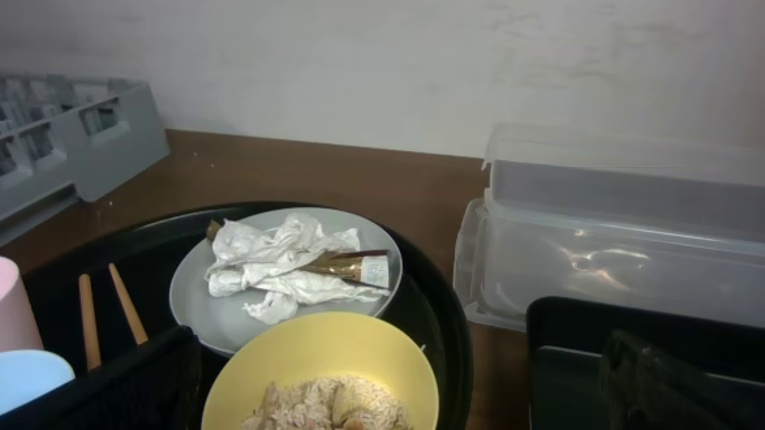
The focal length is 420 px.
(1) Is the chopstick at (133, 319) at a distance of less than 20 cm from the tips of the gripper fingers? Answer yes or no.
Solution: No.
(2) Would a 30 cm advance of the TCP along its approach vector fall short of the plate at (223, 326)? Answer yes or no.
Solution: No.
(3) Where is the pink cup at (12, 332) left-right relative to the gripper fingers, and how far? Report lengths in centimeters. Leave out the unit. Use signs: + is right.
Solution: -22.3
(4) Do you need to move left to be aligned with the plate at (223, 326)? Answer yes or no.
Solution: Yes.
(5) How far away along the pointing direction is the pink cup at (12, 332) from the gripper fingertips? Report lengths in centimeters. Leave out the unit.
Solution: 11.3
